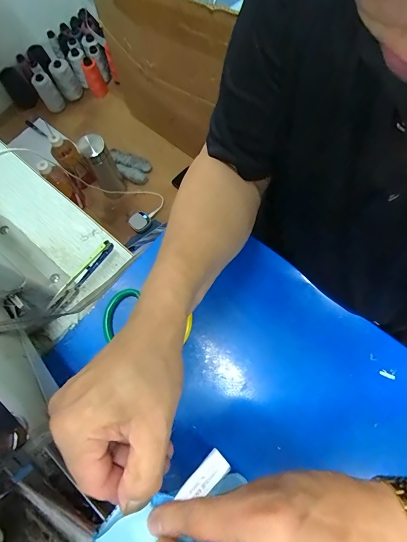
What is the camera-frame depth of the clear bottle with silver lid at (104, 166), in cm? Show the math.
Opposite edges: (86, 134), (114, 191)
True size across the view ≈ 18.0 cm
Size in pixels = √((114 - 86)² + (191 - 134)²) = 64 px
Focal length ≈ 300 px
Distance from the camera = focal length · true size / size in pixels = 300 · 18.0 / 64 = 84.4 cm
